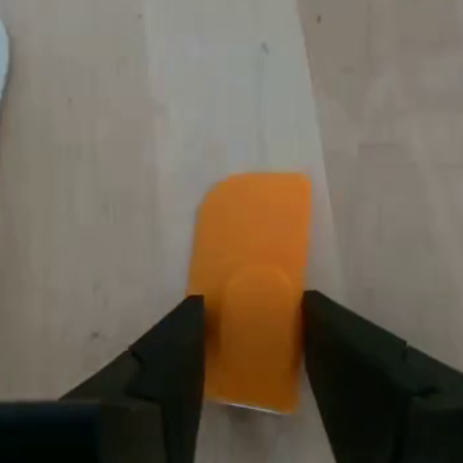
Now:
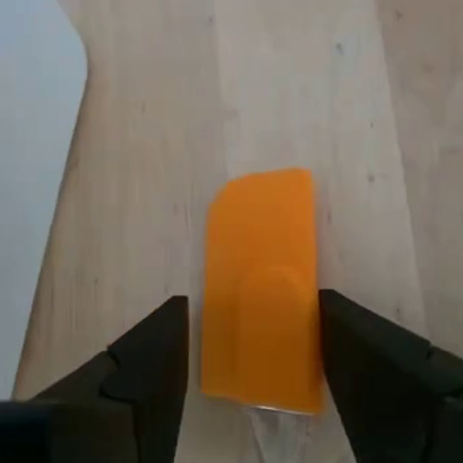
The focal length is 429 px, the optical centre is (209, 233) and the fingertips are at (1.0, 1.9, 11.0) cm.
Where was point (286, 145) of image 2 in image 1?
[216, 144]
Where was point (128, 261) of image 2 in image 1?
[58, 263]
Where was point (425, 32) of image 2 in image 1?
[342, 36]
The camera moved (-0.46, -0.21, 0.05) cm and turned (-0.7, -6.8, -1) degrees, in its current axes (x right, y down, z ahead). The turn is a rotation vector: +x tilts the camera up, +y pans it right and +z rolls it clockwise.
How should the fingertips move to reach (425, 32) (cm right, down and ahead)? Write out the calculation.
Same point in image 1: (342, 36)
Lens distortion: small
Without the rotation = (342, 36) rotated by (0.7, 6.8, 1) degrees = (405, 23)
Shift in x = 405 - 425 = -20 px
Pixels from centre = 405 - 209 = 196 px
Depth = (focal length * move right - pixels from centre * move ahead) / shift = (429 * (-0.46) - 196 * 0.05) / (-20) = (-197.34 - 9.8) / (-20) = -207.14 / (-20) = 10.4 cm
Right of the camera = (x - centre x) * depth / focal length = (425 - 209) * 10.4 / 429 = 5.2 cm
Down from the camera = (y - centre y) * depth / focal length = (32 - 233) * 10.4 / 429 = -4.9 cm
From the fingertips = (right, down, depth) - fingertips = (5.2, -4.9, 10.4) - (1.0, 1.9, 11.0) = (4.2, -6.8, -0.6) cm
Would closing now pinch that exact spot? no
